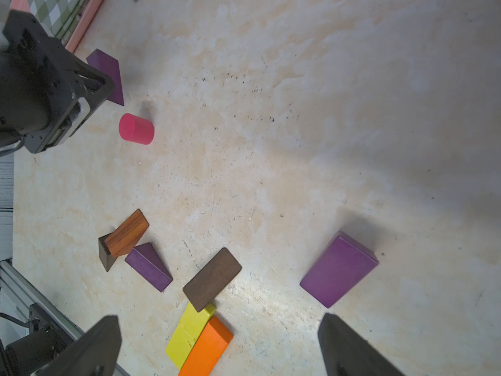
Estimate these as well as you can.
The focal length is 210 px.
<question>What forward distance along the gripper's pointing direction separates the fingertips from the dark brown block located at (214, 277)?</question>
<answer>About 104 mm along the axis.</answer>
<question>What forward distance along the gripper's pointing direction separates the fingertips from the purple block located at (345, 263)?</question>
<answer>About 58 mm along the axis.</answer>
<question>Before grasping the purple block located at (345, 263), should you move the gripper right? True or false?</question>
<answer>true</answer>
